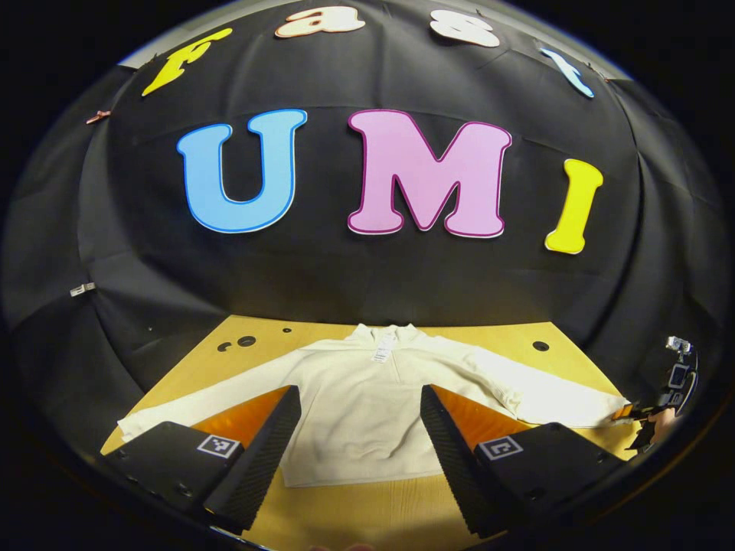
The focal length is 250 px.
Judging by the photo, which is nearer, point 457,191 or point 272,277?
point 457,191

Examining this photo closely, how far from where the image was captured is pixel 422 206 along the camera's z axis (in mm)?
487

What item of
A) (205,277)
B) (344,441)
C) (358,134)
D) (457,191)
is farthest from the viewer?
(205,277)

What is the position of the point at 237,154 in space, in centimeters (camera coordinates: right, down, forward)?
(-28.4, -30.6, 42.2)

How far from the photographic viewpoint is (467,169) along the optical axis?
17.39 inches

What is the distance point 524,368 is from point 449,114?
2.167ft

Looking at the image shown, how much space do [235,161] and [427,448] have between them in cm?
72.5

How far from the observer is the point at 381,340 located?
64.1cm

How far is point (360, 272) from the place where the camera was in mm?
579

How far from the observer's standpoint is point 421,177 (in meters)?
0.457

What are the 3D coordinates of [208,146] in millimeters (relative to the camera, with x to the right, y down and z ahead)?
(-364, -342, 400)

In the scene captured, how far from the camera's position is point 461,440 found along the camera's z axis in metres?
0.078

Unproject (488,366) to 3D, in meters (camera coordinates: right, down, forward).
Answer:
(0.281, 0.235, 0.479)

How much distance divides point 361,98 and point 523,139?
0.373 m

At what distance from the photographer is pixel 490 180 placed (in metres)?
0.450

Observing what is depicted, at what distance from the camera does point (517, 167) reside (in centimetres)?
42.8

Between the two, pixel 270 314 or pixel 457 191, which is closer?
pixel 457 191

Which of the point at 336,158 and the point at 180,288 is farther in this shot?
the point at 180,288

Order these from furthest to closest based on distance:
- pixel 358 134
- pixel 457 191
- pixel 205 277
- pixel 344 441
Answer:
pixel 205 277
pixel 457 191
pixel 358 134
pixel 344 441

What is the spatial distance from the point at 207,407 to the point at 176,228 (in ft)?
1.695

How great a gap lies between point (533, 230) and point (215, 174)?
0.772 meters

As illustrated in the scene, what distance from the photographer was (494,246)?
526 millimetres

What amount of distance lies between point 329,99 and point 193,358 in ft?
2.577
